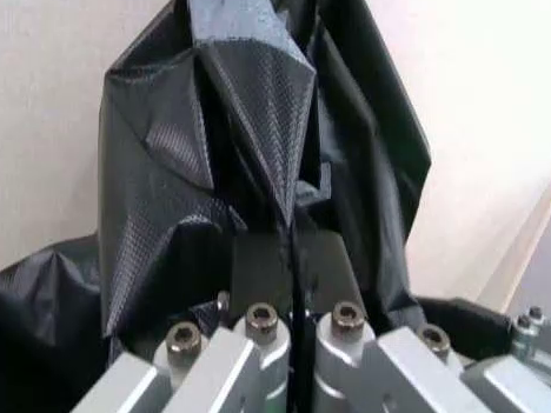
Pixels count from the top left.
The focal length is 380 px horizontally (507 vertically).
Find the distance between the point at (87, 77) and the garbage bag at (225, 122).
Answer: 18.8 cm
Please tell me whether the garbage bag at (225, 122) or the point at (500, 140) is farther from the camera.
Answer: the point at (500, 140)
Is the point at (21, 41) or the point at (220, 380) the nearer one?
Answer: the point at (220, 380)
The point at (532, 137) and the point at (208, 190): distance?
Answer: 57.8 cm
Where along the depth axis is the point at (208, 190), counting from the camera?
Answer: 11.7 cm
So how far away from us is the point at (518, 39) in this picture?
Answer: 46.4 cm
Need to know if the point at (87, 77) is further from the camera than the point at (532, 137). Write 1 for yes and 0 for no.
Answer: 0
